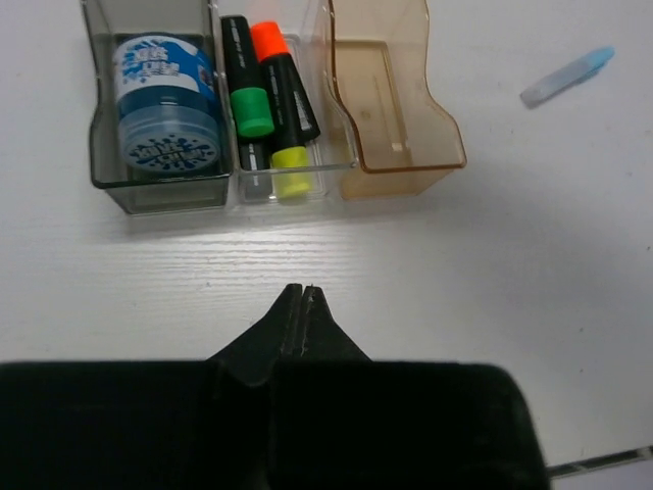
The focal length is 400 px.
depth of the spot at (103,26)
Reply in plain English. In this image, the depth of the spot at (103,26) is roughly 28.9 cm.
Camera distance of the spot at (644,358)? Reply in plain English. From where the picture was taken, the spot at (644,358) is about 35.5 cm away.
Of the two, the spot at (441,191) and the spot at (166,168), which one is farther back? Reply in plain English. Comparing the spot at (441,191) with the spot at (166,168), the object at greater depth is the spot at (441,191).
